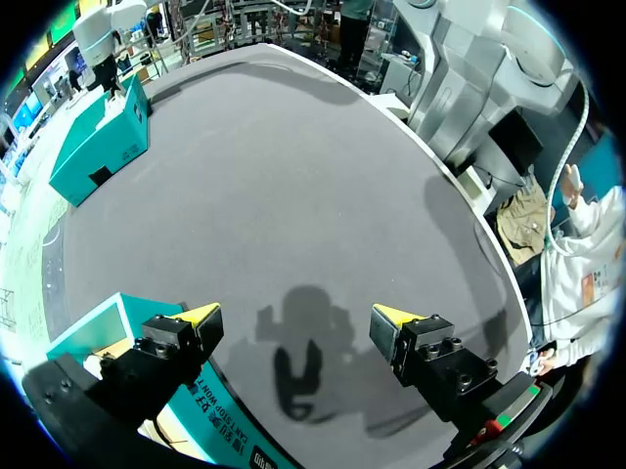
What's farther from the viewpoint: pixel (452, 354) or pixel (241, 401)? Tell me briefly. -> Pixel (241, 401) is deeper.
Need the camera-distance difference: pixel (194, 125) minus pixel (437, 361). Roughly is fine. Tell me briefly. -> It's 36 cm deeper.
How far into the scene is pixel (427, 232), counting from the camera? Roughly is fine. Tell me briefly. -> Roughly 35 cm from the viewpoint.
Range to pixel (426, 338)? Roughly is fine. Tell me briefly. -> The camera is 7 cm from pixel (426, 338).
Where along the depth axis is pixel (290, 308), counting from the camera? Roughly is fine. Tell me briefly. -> I'd say 28 cm.
